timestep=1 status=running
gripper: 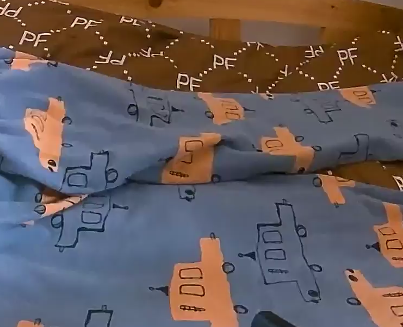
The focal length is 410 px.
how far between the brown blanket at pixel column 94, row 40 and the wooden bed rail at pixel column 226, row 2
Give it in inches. around 9.0 in
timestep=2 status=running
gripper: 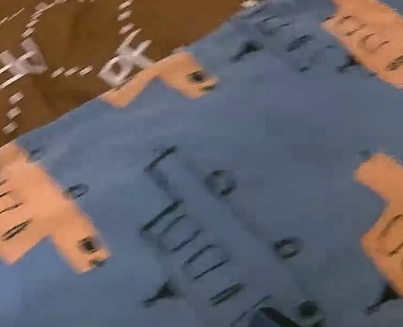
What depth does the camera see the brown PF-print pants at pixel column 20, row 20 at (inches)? around 10.1 in
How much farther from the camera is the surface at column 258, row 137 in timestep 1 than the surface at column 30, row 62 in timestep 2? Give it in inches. 6.5 in
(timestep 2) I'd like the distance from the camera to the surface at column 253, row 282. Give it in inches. around 5.8 in
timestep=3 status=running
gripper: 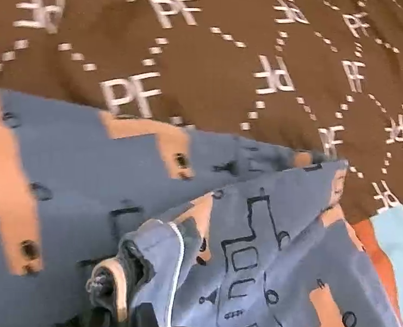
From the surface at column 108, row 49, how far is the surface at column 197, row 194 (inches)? around 3.9 in
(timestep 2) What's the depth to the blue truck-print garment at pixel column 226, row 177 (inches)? around 6.5 in
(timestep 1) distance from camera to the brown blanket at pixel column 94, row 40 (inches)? around 17.8 in
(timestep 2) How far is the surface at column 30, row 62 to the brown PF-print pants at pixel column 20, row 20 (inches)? around 2.4 in
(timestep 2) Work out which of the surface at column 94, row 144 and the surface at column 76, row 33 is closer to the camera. the surface at column 94, row 144
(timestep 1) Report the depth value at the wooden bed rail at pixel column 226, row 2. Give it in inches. around 22.7 in
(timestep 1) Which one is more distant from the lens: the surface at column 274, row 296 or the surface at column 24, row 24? the surface at column 24, row 24
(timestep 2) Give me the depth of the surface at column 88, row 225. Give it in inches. around 6.4 in
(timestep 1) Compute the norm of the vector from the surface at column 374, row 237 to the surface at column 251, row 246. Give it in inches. around 4.3 in
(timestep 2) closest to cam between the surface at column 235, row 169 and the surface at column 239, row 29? the surface at column 235, row 169
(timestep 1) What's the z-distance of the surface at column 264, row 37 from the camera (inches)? around 24.0 in
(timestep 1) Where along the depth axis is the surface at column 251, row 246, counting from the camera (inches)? around 11.5 in
